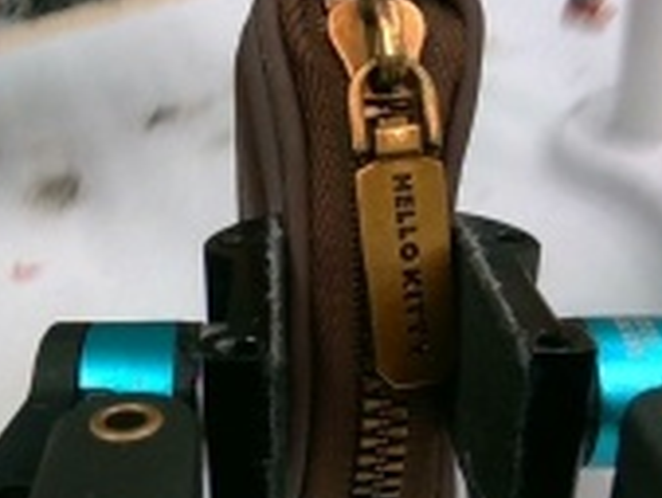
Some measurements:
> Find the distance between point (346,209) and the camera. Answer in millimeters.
114 mm
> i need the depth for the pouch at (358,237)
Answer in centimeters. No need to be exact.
11 cm
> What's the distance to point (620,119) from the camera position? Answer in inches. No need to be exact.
12 in
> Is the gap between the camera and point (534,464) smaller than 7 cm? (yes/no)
no
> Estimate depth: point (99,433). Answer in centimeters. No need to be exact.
7 cm
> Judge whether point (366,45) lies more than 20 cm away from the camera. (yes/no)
no
